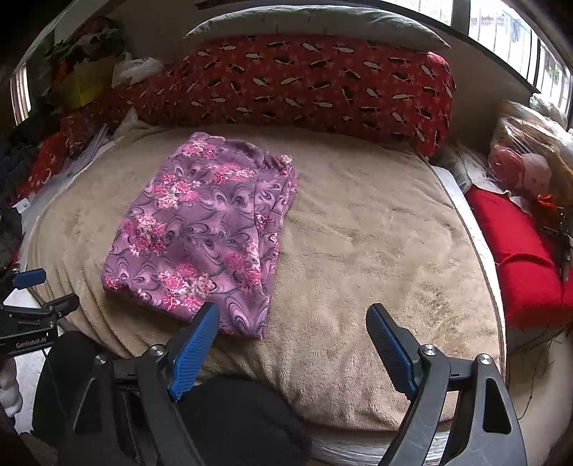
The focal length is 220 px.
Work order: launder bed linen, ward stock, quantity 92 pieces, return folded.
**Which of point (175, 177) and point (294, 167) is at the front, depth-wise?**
point (175, 177)

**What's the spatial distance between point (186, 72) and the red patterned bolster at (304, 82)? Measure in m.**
~0.362 m

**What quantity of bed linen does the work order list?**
92 pieces

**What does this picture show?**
A bed with a tan cover has a purple floral cloth lying on it and a red patterned bolster along the back, with black and blue robot grippers in the foreground.

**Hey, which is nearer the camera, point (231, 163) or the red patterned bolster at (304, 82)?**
point (231, 163)

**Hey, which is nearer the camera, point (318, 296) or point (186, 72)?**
point (318, 296)

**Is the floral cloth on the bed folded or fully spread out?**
Partly folded

